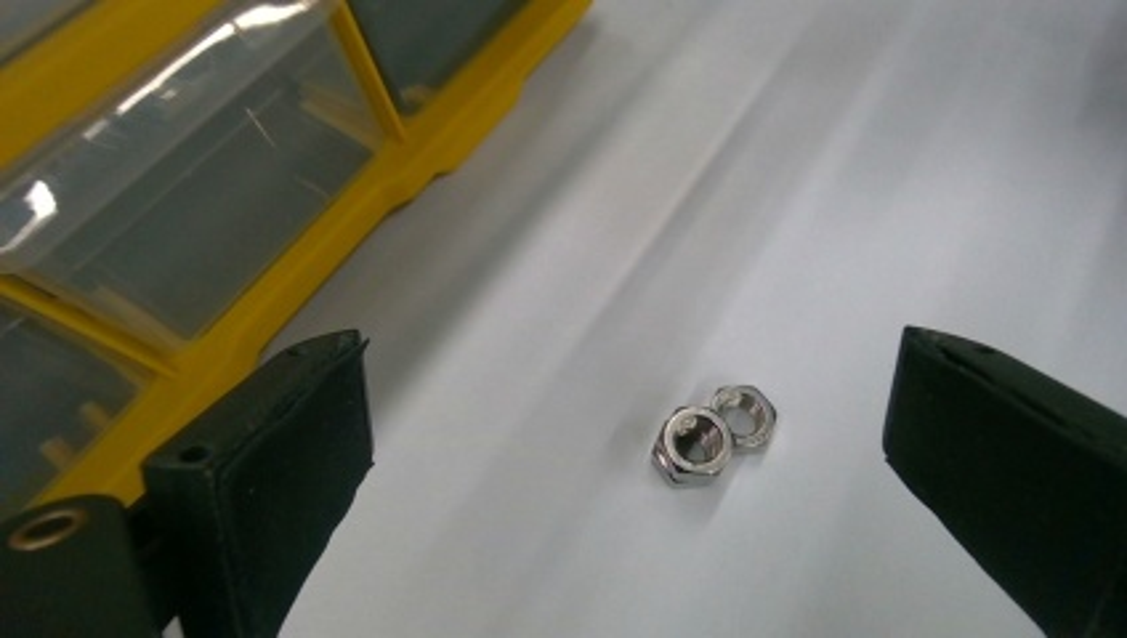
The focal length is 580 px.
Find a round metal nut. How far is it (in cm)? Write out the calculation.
Pixel: (689, 455)
Edge pixels: (655, 446), (732, 446)
Apparent size = 732 − 655 = 77 px
Physical size ≈ 2.4 cm
Depth = focal length × physical size / apparent size = 580 × 2.4 / 77 = 18.1 cm
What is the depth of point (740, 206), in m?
0.24
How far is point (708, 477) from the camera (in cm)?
18.6
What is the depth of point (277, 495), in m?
0.07
